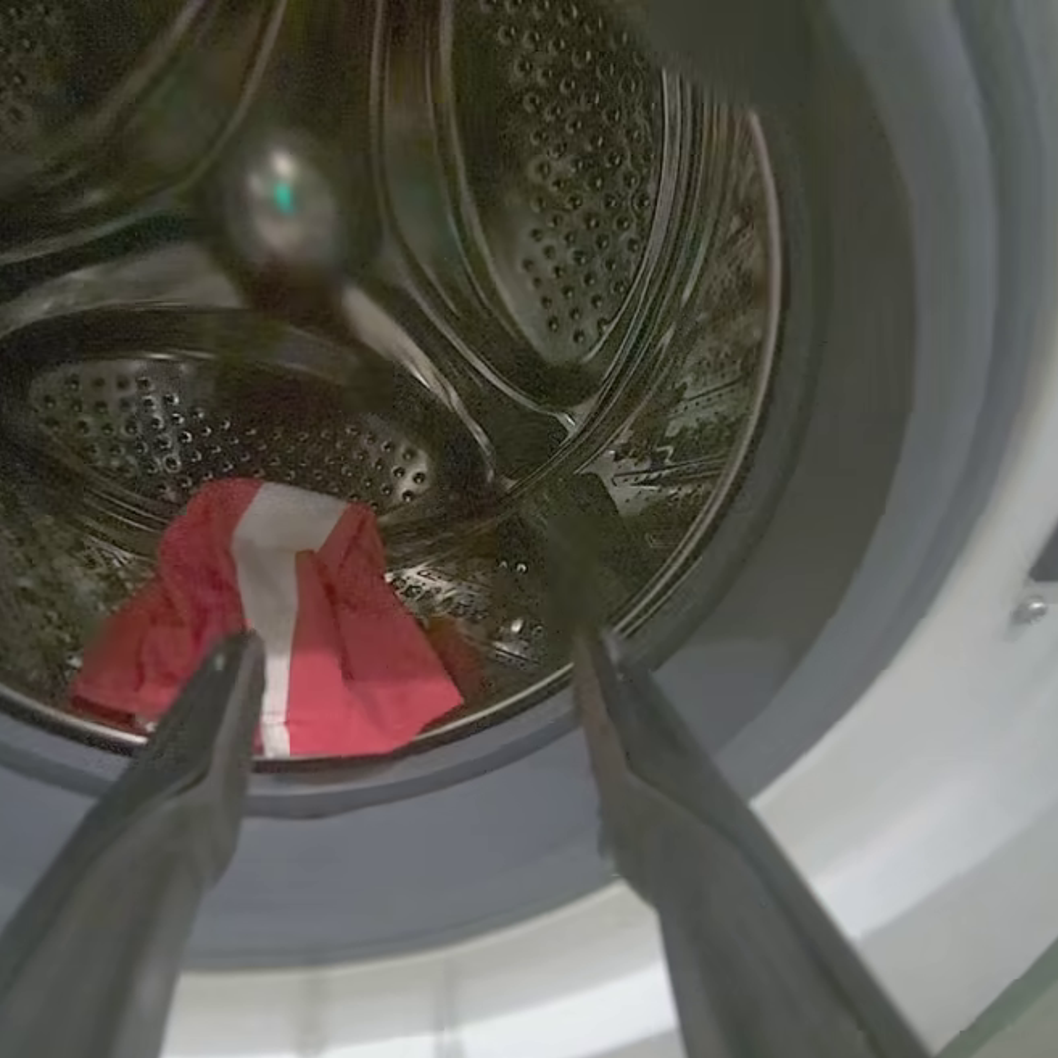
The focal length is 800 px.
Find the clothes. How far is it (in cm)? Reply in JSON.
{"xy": [348, 643], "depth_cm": 32.5}
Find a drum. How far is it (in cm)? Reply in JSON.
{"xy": [540, 243], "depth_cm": 50.4}
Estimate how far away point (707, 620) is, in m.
0.258
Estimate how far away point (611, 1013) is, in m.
0.310
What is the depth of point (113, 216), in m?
0.448
